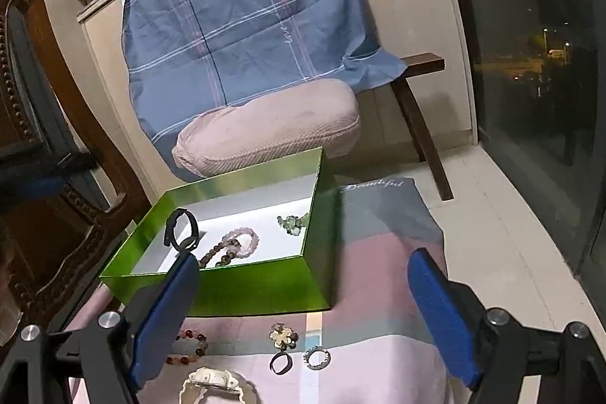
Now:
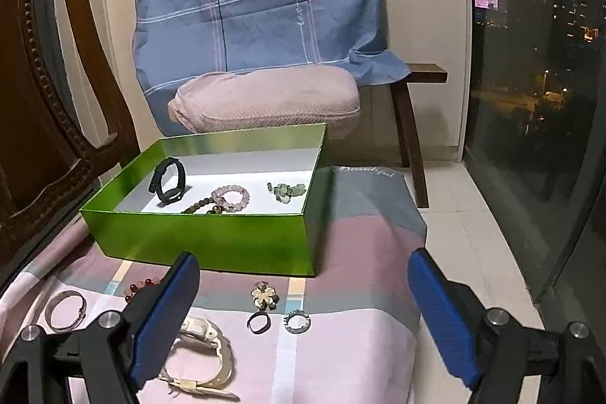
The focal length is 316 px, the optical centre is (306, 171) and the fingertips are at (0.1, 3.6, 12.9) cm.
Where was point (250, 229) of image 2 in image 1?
[260, 272]
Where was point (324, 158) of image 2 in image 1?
[333, 176]
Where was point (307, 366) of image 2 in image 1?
[330, 401]
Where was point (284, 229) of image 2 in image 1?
[293, 266]
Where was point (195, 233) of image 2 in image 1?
[211, 283]
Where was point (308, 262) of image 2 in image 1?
[321, 296]
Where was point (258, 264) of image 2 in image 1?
[274, 304]
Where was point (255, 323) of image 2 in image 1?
[277, 364]
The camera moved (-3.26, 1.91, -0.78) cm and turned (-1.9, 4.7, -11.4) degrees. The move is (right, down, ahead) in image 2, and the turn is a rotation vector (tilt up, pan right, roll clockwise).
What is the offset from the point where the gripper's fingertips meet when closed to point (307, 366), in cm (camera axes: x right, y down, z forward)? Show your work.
In image 1: (330, 401)
Lens distortion: too large to triangulate
Depth by eye ≈ 20.3 cm
Right of the camera ≈ 0.1 cm
Down from the camera ≈ 14.6 cm
Offset = (right, down, depth) - fingertips = (0.1, 14.6, 20.3) - (0.1, 3.6, 12.9) = (0.0, 11.0, 7.4) cm
Between the fingers? no
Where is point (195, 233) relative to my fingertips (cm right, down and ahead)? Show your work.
In image 1: (211, 283)
Lens distortion: too large to triangulate
Depth by eye ≈ 28.0 cm
Right of the camera ≈ -10.4 cm
Down from the camera ≈ 5.8 cm
Offset = (right, down, depth) - fingertips = (-10.4, 5.8, 28.0) - (0.1, 3.6, 12.9) = (-10.5, 2.2, 15.1) cm
Between the fingers? no
